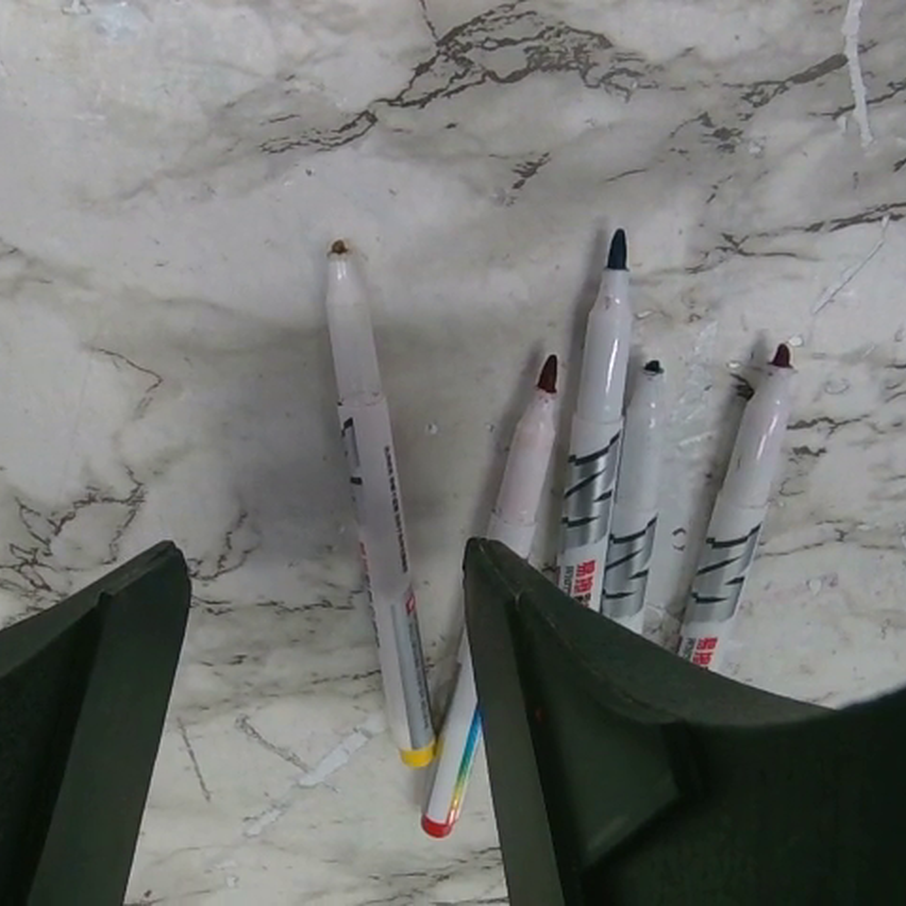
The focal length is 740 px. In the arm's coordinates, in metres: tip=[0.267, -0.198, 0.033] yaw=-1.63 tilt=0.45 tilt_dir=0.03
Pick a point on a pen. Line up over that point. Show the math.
Pen: pixel (363, 414)
Going straight down, the gripper lands at: (330, 510)
Error right in the image ≈ 0.008 m
Error up in the image ≈ 0.024 m
Image right, in the arm's axes = (cos(yaw), sin(yaw)) = (cos(-1.63), sin(-1.63)) = (-0.059, -0.998)
Image up, in the arm's axes = (-sin(yaw), cos(yaw)) = (0.998, -0.059)
Move = error right × image right + error up × image up = 0.008 × (-0.059, -0.998) + 0.024 × (0.998, -0.059) = (0.023, -0.009) m
New position = tip + move = (0.267, -0.198) + (0.023, -0.009) = (0.290, -0.207) m
Length of the move = √(0.023² + (-0.009)²) = 0.025 m
Lined up already (within 0.02 m)? 0.025 ≥ 0.02, so no
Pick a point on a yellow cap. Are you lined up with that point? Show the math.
Yellow cap: pixel (414, 755)
Going straight down, the gripper lands at: (330, 510)
Error right in the image ≈ 0.021 m
Error up in the image ≈ -0.069 m
Image right, in the arm's axes = (cos(yaw), sin(yaw)) = (cos(-1.63), sin(-1.63)) = (-0.059, -0.998)
Image up, in the arm's axes = (-sin(yaw), cos(yaw)) = (0.998, -0.059)
Move = error right × image right + error up × image up = 0.021 × (-0.059, -0.998) + (-0.069) × (0.998, -0.059) = (-0.070, -0.017) m
New position = tip + move = (0.267, -0.198) + (-0.070, -0.017) = (0.197, -0.215) m
Length of the move = √((-0.070)² + (-0.017)²) = 0.072 m
Lined up (within 0.02 m)? 0.072 ≥ 0.02, so no
